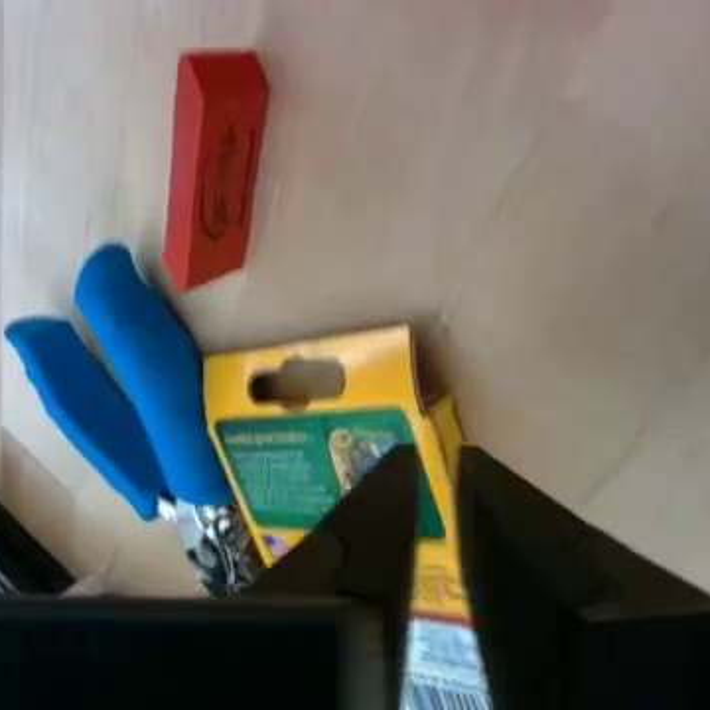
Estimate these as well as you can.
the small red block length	4.8 cm
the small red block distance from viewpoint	13.1 cm
